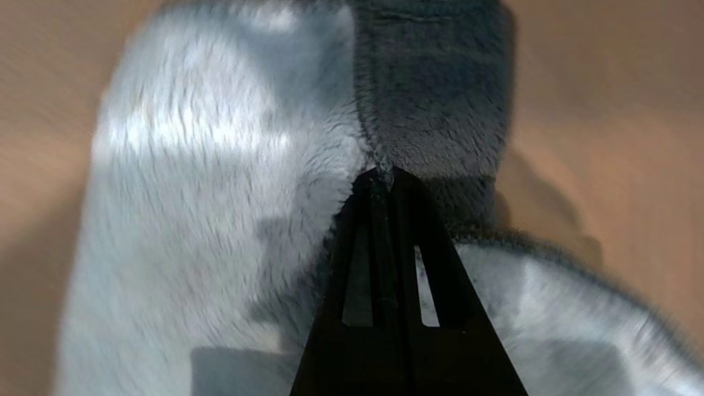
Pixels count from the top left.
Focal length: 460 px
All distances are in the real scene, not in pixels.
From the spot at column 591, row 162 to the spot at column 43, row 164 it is 17 centimeters.
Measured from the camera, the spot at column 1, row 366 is 13 centimeters away.
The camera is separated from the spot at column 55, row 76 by 13 centimeters.
